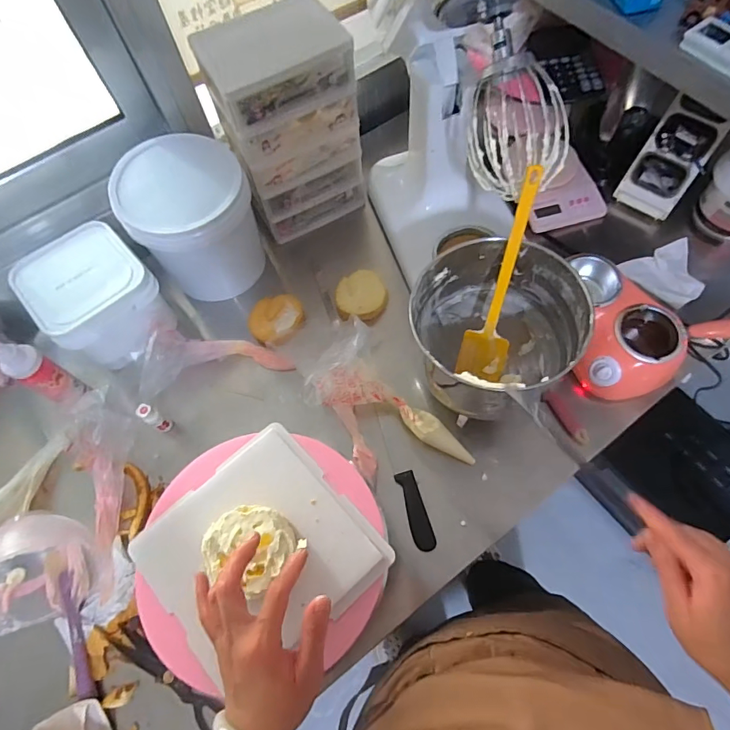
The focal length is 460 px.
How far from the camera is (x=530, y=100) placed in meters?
0.550

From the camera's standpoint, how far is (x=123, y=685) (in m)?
0.590

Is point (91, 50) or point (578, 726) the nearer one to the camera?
point (578, 726)

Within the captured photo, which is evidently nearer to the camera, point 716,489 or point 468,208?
point 468,208

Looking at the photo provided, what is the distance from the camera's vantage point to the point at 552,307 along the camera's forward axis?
656 millimetres

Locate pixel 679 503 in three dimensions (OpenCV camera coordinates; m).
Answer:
(0.818, 0.361, 1.134)

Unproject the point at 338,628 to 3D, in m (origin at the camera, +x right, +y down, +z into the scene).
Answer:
(-0.029, 0.297, 0.499)

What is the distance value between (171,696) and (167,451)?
1.110 feet

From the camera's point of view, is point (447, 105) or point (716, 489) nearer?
point (447, 105)

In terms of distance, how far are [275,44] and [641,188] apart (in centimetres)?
66.3

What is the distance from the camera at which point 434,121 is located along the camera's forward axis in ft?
2.326

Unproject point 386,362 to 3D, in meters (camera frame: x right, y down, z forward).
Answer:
(0.041, -0.002, 0.808)

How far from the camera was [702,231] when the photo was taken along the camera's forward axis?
0.843 meters

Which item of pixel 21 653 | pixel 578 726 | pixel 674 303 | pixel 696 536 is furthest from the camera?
pixel 674 303

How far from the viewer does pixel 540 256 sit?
618 millimetres

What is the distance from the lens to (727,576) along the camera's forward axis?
32.9cm

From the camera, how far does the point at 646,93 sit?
76.0cm

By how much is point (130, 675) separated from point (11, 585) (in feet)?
0.661

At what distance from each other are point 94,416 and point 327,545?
0.380 meters

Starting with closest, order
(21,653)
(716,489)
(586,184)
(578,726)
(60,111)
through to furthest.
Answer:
(578,726) → (21,653) → (586,184) → (716,489) → (60,111)

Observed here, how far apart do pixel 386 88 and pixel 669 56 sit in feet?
1.748

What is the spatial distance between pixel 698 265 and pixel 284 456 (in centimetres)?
84.2

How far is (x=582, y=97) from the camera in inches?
33.26
